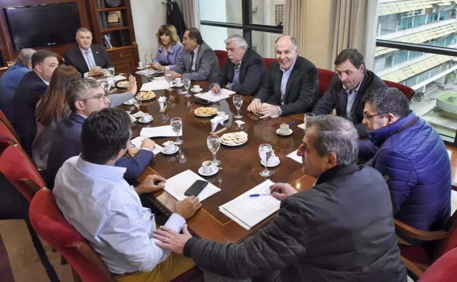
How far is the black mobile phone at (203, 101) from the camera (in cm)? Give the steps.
Edge pixels: (194, 98), (211, 103)
Physical span parallel to the image plane ≈ 15.4 cm
Span in pixels = sqrt((211 - 194)^2 + (103 - 98)^2) = 18 px
Focal length ≈ 330 px
Distance from the camera = focal length * physical span / span in pixels = 330 * 15.4 / 18 = 282.3 cm
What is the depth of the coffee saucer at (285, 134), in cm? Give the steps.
Edge pixels: (275, 132), (293, 132)
Physical span parallel to the image plane ≈ 11.3 cm
Span in pixels = 293 - 275 = 18 px
Distance from the camera = focal length * physical span / span in pixels = 330 * 11.3 / 18 = 207.2 cm
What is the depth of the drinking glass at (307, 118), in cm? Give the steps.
Edge pixels: (314, 113), (304, 125)
Physical span parallel to the image plane ≈ 10.1 cm
Span in pixels = sqrt((314 - 304)^2 + (125 - 113)^2) = 16 px
Distance from the camera = focal length * physical span / span in pixels = 330 * 10.1 / 16 = 208.3 cm
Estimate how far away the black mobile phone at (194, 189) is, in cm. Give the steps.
Edge pixels: (188, 196), (204, 180)
Physical span parallel to the image plane ≈ 11.0 cm
Span in pixels = sqrt((204 - 188)^2 + (196 - 180)^2) = 23 px
Distance from the camera = focal length * physical span / span in pixels = 330 * 11.0 / 23 = 157.8 cm
